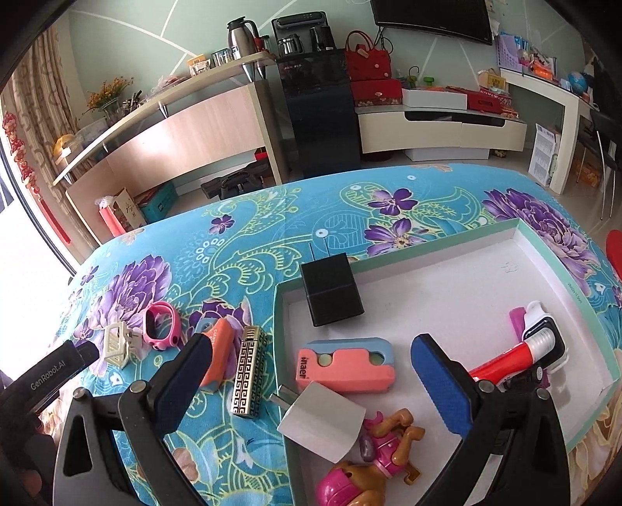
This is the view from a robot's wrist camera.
With x increasing toward the image's left edge, which of the pink cutter at (x=344, y=363) or the gold lighter at (x=248, y=375) has the larger x? the gold lighter
First claim: the gold lighter at (x=248, y=375) is nearer the camera than the grey plug at (x=323, y=422). Second claim: the grey plug at (x=323, y=422) is nearer the camera than the gold lighter at (x=248, y=375). Which is false, the first claim or the second claim? the first claim
To centre the white tray at (x=479, y=285) in a zoomed-in view, which direction should the view window pan, right or left? right
If this image were rotated 180 degrees, on which side of the gold lighter at (x=248, y=375) would the toy dog at (x=369, y=459) be, right or left? left
